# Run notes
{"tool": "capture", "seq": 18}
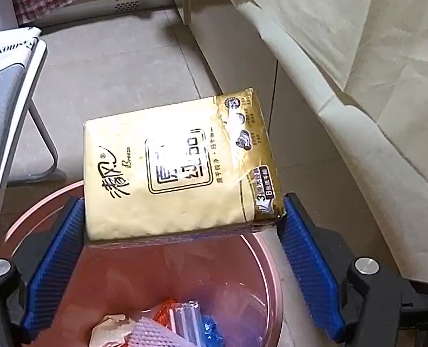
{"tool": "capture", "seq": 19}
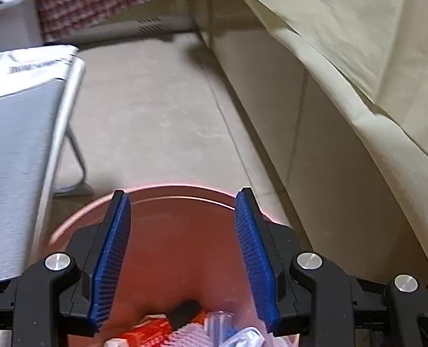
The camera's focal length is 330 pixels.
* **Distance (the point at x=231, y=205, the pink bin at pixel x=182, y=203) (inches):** 2.1
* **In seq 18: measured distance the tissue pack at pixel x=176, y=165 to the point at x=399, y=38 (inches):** 3.9
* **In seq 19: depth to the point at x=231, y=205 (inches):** 13.5
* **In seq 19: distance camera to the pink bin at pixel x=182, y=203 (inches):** 14.0
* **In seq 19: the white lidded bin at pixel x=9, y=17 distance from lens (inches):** 34.0
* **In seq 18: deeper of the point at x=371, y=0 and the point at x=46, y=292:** point at x=371, y=0
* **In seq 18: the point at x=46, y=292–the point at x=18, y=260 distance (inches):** 0.5
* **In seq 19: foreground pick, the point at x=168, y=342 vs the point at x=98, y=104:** point at x=168, y=342
